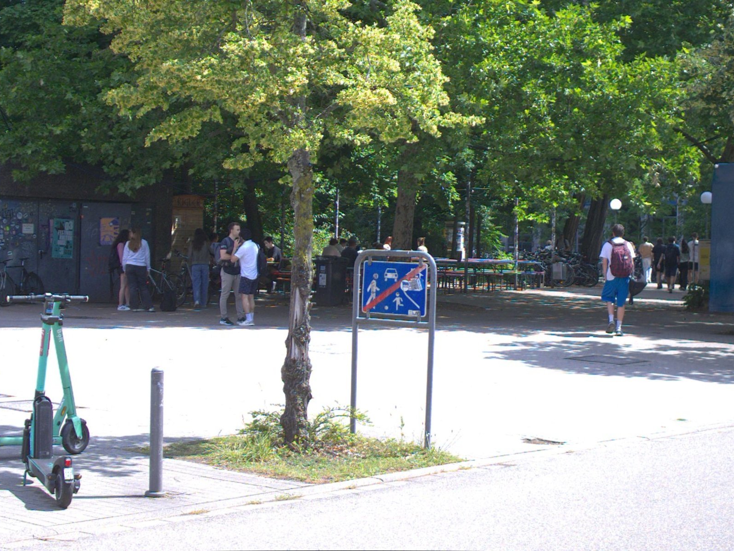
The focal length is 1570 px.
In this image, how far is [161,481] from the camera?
10.8 m

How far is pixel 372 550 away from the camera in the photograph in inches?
338

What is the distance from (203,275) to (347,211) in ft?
51.5

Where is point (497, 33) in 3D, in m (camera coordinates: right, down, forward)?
(2.20, -4.05, 26.52)

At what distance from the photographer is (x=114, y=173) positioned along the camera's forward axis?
114 ft

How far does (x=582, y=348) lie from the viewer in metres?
24.2

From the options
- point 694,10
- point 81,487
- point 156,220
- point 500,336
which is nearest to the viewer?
point 81,487

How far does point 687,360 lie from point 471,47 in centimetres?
689

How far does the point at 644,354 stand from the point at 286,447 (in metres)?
12.7

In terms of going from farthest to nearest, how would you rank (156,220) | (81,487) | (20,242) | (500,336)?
(156,220) > (20,242) > (500,336) > (81,487)

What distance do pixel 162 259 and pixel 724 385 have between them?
14725 mm

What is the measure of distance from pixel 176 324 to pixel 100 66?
6775 millimetres

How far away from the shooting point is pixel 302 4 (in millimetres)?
12190

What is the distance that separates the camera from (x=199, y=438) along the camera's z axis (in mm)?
12814

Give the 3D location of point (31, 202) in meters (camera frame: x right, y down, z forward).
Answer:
(-7.09, -1.53, 33.10)

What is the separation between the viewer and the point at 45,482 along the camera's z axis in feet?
33.1

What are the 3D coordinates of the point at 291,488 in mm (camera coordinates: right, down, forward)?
(-512, 1442, 10720)

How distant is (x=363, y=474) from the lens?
1123 cm

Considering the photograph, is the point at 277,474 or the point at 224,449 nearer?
the point at 277,474

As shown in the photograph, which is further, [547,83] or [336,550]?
[547,83]

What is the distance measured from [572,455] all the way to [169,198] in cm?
2415

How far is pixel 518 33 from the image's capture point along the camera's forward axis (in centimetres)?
2700

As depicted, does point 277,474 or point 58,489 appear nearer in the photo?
point 58,489
